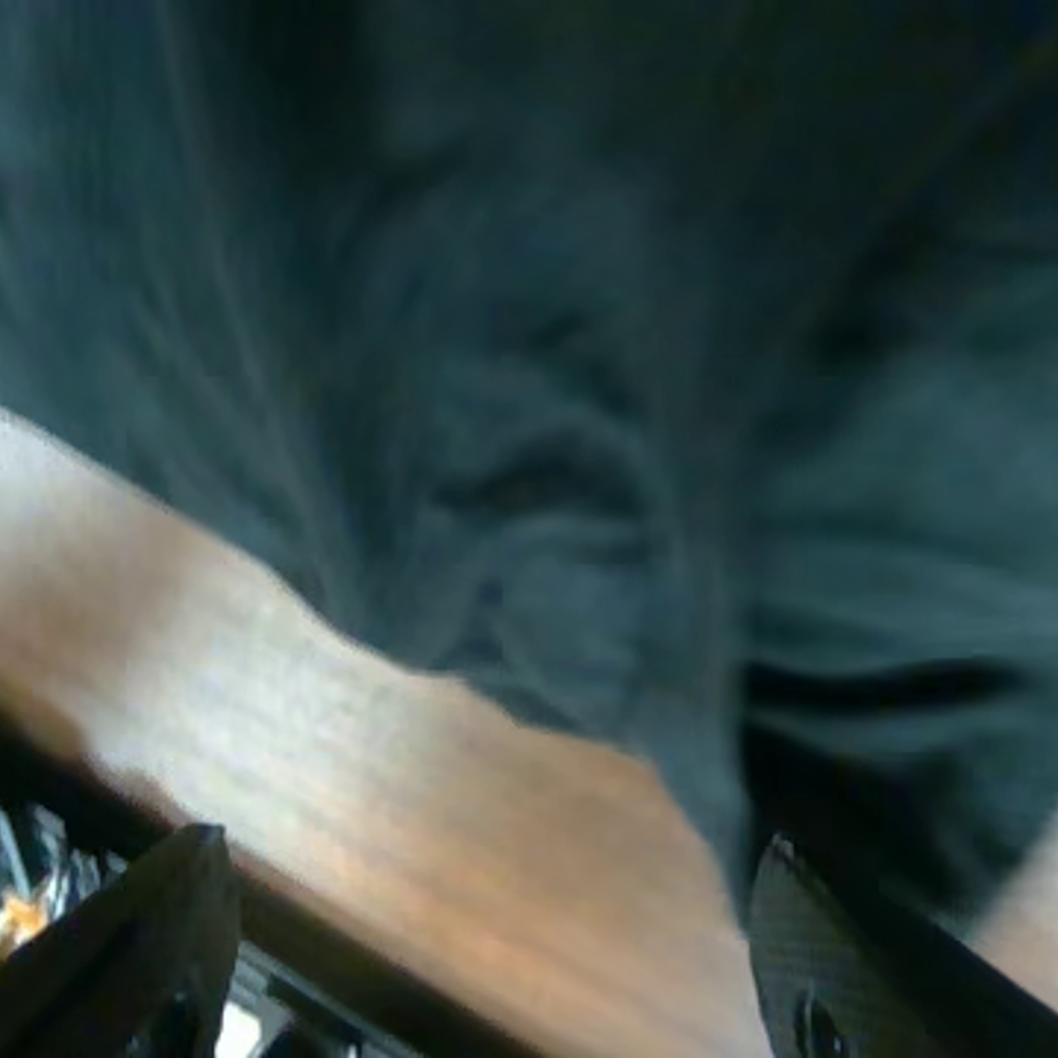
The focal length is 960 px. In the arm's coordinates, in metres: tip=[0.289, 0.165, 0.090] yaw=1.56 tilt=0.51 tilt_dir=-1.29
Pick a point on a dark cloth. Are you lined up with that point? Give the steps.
Dark cloth: pixel (715, 342)
Going straight down, the gripper lands at: (753, 472)
Gap right in the image: about -0.010 m
Gap up in the image: about 0.021 m
Image right, in the arm's axes = (cos(yaw), sin(yaw)) = (cos(1.56), sin(1.56)) = (0.011, 1.000)
Image up, in the arm's axes = (-sin(yaw), cos(yaw)) = (-1.000, 0.011)
Move = gap right * image right + gap up * image up = -0.010 * (0.011, 1.000) + 0.021 * (-1.000, 0.011) = (-0.021, -0.010) m
Goal = tip + move = (0.289, 0.165) + (-0.021, -0.010) = (0.268, 0.155) m
Length of the move = sqrt((-0.021)^2 + (-0.010)^2) = 0.023 m
Lined up (within 0.02 m)? 0.023 >= 0.02, so no
